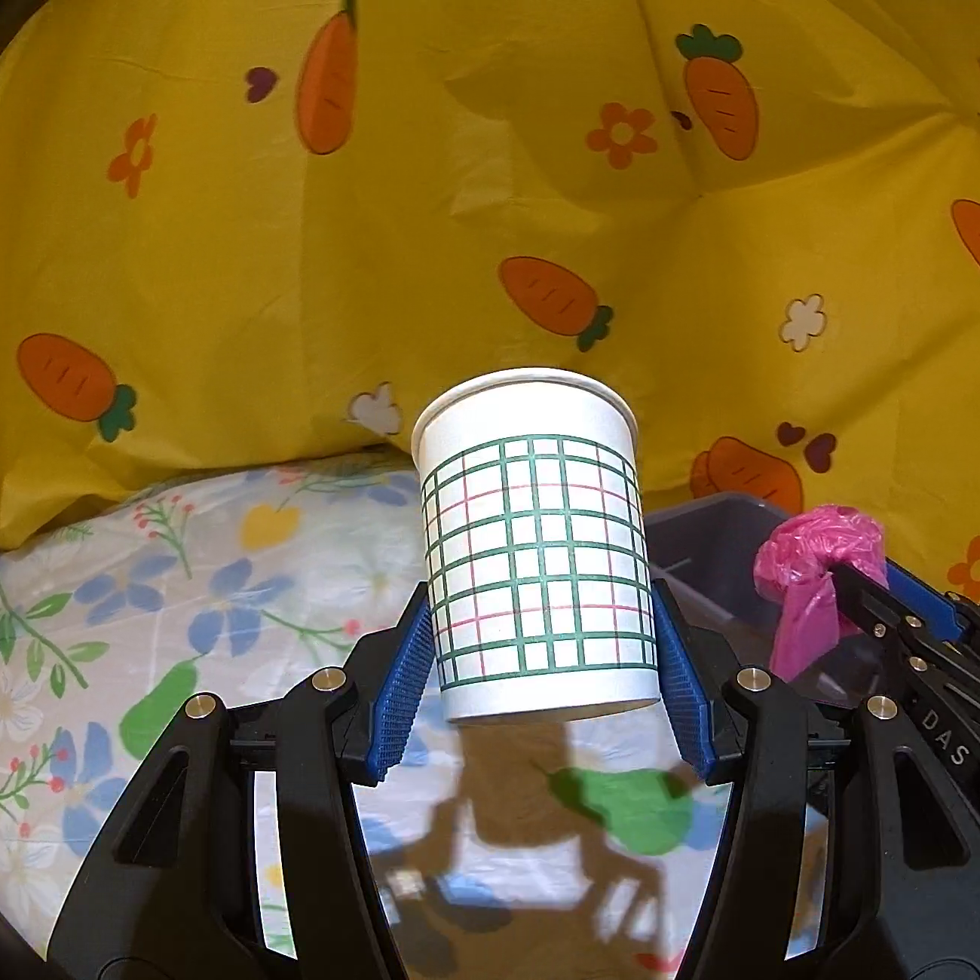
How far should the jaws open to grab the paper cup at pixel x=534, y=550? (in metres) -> I'd put it at 0.051 metres.
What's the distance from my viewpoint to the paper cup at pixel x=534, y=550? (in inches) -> About 3.6 inches.
